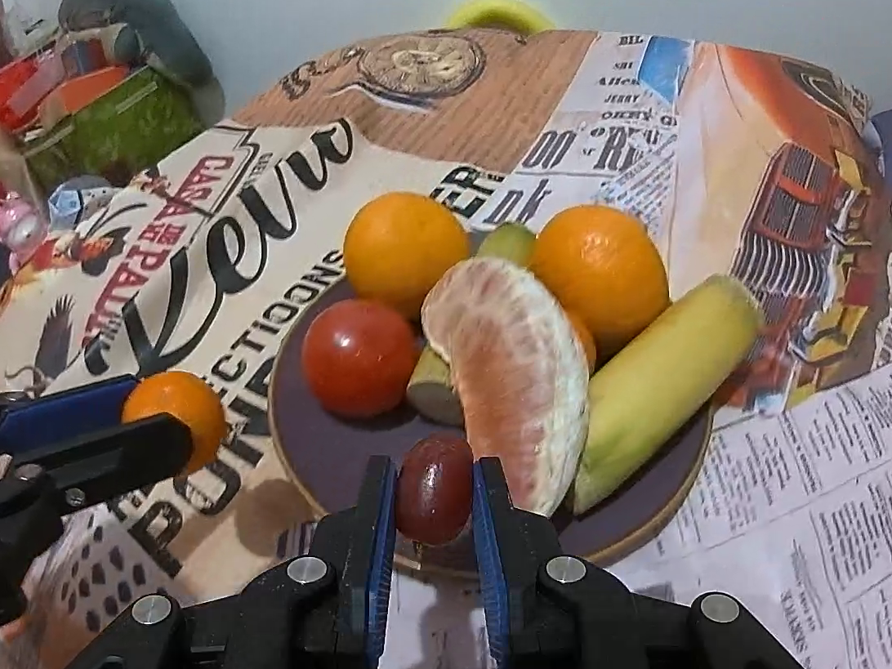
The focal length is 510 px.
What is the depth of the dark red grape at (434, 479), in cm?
12.2
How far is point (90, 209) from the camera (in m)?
0.584
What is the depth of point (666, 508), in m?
0.157
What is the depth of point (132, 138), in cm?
119.8
